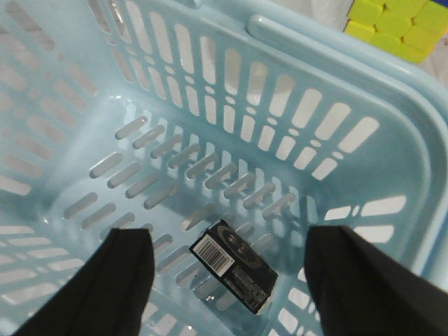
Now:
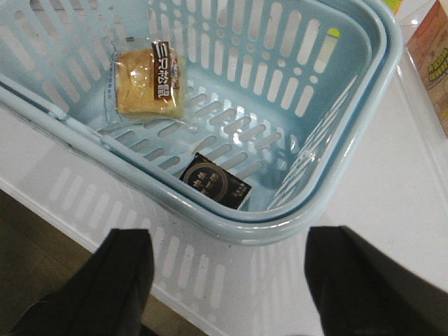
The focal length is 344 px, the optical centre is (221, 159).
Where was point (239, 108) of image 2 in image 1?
[241, 162]
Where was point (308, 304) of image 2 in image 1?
out of view
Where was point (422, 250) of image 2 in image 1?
out of view
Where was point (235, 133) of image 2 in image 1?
[238, 197]
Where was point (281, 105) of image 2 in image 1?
[294, 165]
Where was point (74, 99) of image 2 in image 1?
[34, 174]
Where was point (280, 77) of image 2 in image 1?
[292, 143]
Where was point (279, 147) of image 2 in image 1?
[293, 214]
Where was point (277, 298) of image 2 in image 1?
out of view
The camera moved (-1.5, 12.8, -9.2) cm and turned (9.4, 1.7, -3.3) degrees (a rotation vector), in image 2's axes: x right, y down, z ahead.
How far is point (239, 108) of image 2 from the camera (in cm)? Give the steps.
Match in image 1: (241, 162)
Lens distortion: small
Without the rotation = (241, 162) rotated by (-9.4, -1.7, 3.3) degrees = (229, 220)
Parallax in y = 220 - 108 = 112 px
Pixels from centre = 220 - 159 = 61 px
Depth = (focal length × move down - pixels from centre × move ahead) / parallax = (344 × 12.8 - 61 × (-9.2)) / 112 = (4403.2 - (-561.2)) / 112 = 4964.4 / 112 = 44.3 cm
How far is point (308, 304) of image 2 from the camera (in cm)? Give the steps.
Match in image 1: out of view, so can't triangulate
Depth ≈ 35.6 cm
